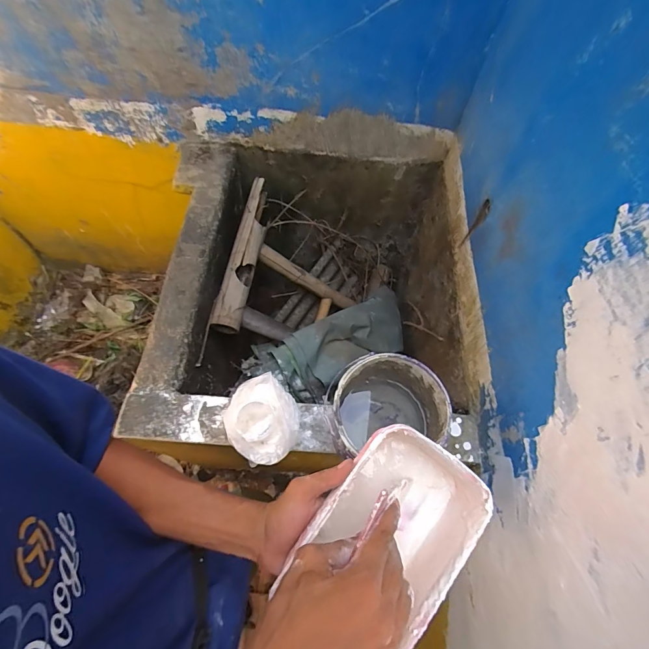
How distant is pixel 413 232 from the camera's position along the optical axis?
144.4 centimetres

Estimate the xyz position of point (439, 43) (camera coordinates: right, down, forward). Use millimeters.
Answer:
(260, -637, 845)

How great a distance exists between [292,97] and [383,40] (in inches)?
10.28

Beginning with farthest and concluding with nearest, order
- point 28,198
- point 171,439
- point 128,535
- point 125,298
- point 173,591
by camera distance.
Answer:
point 125,298 > point 28,198 > point 171,439 > point 173,591 > point 128,535

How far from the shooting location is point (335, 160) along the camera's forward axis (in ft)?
3.820

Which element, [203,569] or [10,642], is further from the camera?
[203,569]

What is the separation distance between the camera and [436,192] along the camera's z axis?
1.208m

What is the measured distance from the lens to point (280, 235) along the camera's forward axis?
1492 mm

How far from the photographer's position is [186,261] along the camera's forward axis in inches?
36.74

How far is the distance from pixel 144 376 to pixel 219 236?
17.05 inches

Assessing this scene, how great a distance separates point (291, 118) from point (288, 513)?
101.7cm

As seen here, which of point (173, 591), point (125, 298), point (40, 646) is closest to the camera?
point (40, 646)

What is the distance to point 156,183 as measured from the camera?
4.299 ft

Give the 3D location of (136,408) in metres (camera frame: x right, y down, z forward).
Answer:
(-0.382, 0.170, 0.758)

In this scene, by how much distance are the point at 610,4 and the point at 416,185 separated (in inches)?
29.61

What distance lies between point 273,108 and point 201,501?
3.285 feet

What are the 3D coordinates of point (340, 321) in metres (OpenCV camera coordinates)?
(0.049, -0.009, 1.142)

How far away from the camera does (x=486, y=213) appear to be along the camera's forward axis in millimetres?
805

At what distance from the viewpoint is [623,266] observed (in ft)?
1.384

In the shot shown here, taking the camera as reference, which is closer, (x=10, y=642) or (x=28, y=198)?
(x=10, y=642)

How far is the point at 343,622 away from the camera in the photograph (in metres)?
0.231

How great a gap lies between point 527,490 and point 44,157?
1.588 meters
